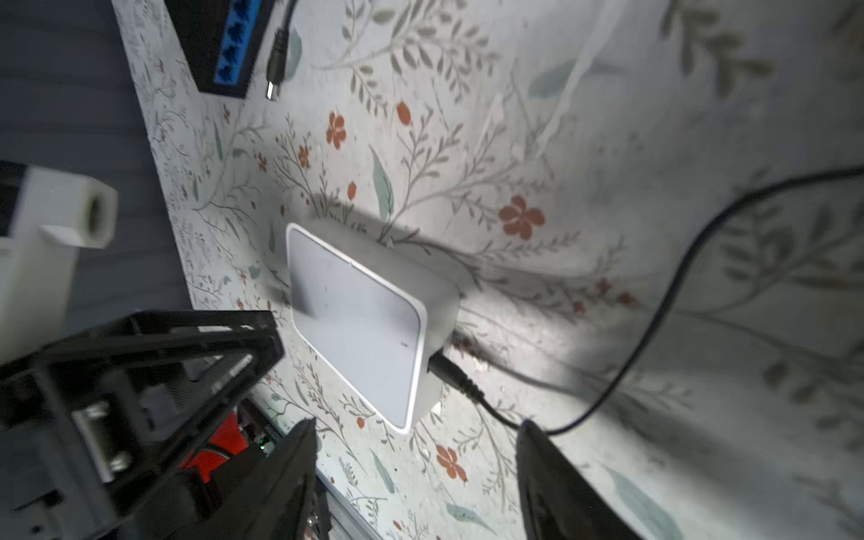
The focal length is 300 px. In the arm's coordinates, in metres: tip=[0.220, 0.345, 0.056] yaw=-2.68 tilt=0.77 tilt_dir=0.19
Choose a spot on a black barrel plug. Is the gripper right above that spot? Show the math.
Black barrel plug: pixel (448, 371)
Where the gripper would land: (469, 385)
Gap right in the picture ≈ -0.009 m
Gap up in the picture ≈ 0.003 m
Picture right, in the arm's axes = (cos(yaw), sin(yaw)) = (cos(-2.68), sin(-2.68)) = (-0.895, -0.445)
Picture up, in the arm's axes = (-sin(yaw), cos(yaw)) = (0.445, -0.895)
Move = gap right × picture right + gap up × picture up = -0.009 × (-0.895, -0.445) + 0.003 × (0.445, -0.895) = (0.009, 0.001) m
New position = tip + move = (0.220, 0.345) + (0.009, 0.001) = (0.229, 0.346) m
Length of the move = √(0.009² + 0.001²) = 0.009 m
Lined up (within 0.02 m)? 0.009 < 0.02, so yes
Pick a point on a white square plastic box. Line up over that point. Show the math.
White square plastic box: pixel (360, 322)
Where the gripper would land: (469, 385)
Gap right in the picture ≈ -0.053 m
Gap up in the picture ≈ 0.012 m
Picture right, in the arm's axes = (cos(yaw), sin(yaw)) = (cos(-2.68), sin(-2.68)) = (-0.895, -0.445)
Picture up, in the arm's axes = (-sin(yaw), cos(yaw)) = (0.445, -0.895)
Move = gap right × picture right + gap up × picture up = -0.053 × (-0.895, -0.445) + 0.012 × (0.445, -0.895) = (0.053, 0.013) m
New position = tip + move = (0.220, 0.345) + (0.053, 0.013) = (0.273, 0.358) m
Length of the move = √(0.053² + 0.013²) = 0.055 m
Lined up before moving (within 0.02 m)? 0.055 ≥ 0.02, so no
